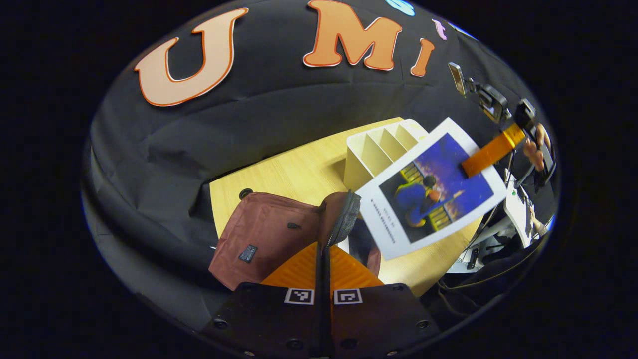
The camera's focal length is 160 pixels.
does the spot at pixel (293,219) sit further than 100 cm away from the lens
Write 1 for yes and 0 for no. 0
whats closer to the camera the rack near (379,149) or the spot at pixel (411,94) The rack near (379,149)
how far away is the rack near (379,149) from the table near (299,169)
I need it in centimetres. 32.6 cm
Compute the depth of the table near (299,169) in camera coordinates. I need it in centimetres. 63.7 cm
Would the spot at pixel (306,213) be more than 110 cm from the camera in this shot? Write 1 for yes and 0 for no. 0
